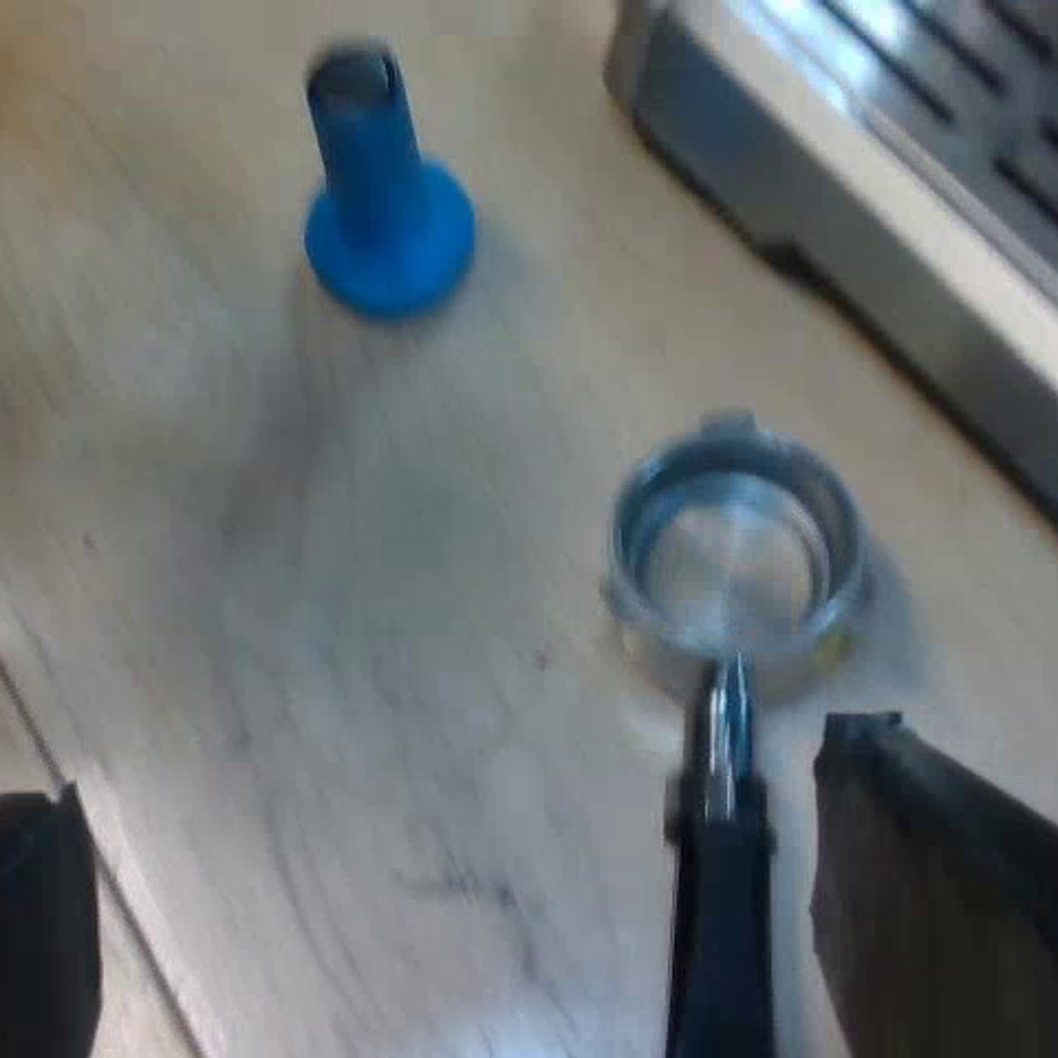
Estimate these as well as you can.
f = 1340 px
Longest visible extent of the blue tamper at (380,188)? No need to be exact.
8 centimeters
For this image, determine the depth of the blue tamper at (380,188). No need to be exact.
36 centimeters
